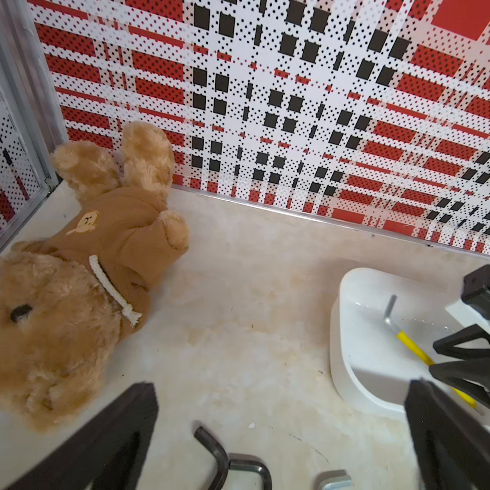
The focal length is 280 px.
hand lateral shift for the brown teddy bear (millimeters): left: 182
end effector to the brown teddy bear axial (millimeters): 125
